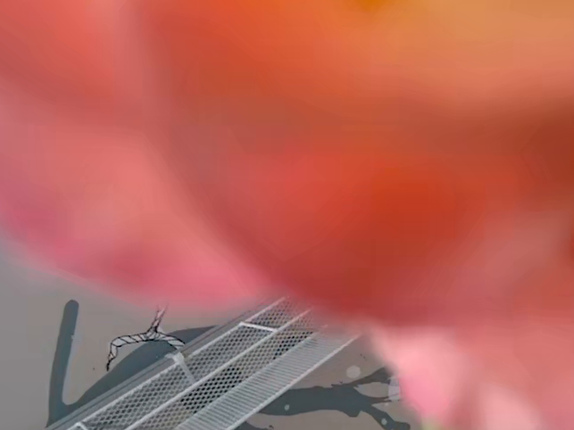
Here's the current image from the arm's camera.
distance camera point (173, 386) 0.607 m.
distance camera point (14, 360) 0.600 m.
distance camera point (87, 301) 0.628 m.
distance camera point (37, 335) 0.609 m.
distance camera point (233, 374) 0.609 m.
